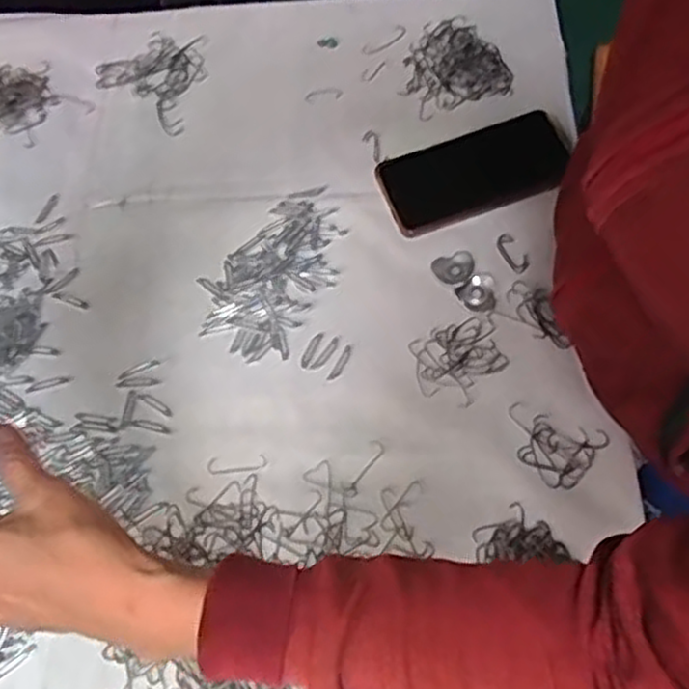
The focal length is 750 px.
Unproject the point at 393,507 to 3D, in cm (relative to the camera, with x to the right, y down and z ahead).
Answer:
(3.6, 12.0, 55.6)

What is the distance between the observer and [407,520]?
55.2 centimetres

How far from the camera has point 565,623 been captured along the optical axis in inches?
11.51

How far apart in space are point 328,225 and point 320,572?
1.257 feet

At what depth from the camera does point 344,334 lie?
0.614m

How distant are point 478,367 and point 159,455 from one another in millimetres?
257

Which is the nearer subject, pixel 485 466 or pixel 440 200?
pixel 485 466

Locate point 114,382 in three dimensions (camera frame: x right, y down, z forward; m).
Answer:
(-0.185, 0.031, 0.612)

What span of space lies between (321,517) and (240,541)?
61mm

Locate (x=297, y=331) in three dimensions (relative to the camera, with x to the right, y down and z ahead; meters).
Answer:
(-0.038, -0.011, 0.617)

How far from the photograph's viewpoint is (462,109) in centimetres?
69.2

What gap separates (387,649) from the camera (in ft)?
0.986

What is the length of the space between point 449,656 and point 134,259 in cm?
46.9

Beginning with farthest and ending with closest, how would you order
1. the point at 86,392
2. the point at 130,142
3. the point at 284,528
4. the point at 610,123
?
1. the point at 130,142
2. the point at 86,392
3. the point at 284,528
4. the point at 610,123

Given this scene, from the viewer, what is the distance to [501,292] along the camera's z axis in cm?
61.7

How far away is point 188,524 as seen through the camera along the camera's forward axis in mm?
562

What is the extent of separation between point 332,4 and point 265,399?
429mm

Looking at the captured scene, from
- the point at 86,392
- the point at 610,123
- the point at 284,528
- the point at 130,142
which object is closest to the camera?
the point at 610,123

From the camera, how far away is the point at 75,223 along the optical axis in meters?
0.676

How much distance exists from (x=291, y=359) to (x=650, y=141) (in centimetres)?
37.5

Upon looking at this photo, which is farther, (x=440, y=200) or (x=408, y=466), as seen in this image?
(x=440, y=200)

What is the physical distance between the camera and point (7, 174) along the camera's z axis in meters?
0.698
